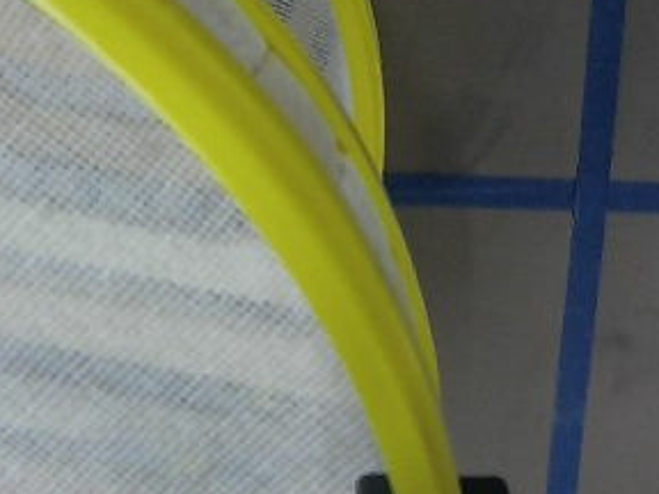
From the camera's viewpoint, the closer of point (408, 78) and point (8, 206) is point (8, 206).
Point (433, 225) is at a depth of thirty-two centimetres.
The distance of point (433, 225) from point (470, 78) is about five centimetres.
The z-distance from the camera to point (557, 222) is thirty-two centimetres.
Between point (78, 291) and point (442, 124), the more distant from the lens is point (442, 124).
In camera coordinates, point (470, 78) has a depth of thirty-one centimetres.
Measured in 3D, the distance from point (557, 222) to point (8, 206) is twenty centimetres.
